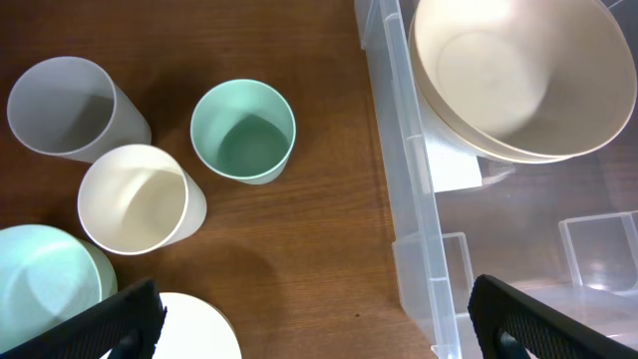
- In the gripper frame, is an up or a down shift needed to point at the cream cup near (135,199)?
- down
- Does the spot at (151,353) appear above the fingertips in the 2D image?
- nope
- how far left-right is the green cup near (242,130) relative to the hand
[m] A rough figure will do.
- left by 0.07 m
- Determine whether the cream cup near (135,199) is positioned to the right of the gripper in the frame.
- nope
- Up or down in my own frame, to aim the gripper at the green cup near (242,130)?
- down
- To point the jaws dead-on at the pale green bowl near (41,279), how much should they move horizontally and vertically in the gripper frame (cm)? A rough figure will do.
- left by 25 cm, then down by 13 cm
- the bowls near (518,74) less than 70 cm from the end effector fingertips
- yep
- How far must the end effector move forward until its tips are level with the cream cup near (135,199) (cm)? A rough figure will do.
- about 17 cm
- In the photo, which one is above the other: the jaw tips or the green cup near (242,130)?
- the green cup near (242,130)
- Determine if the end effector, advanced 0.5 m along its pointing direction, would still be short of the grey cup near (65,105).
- nope
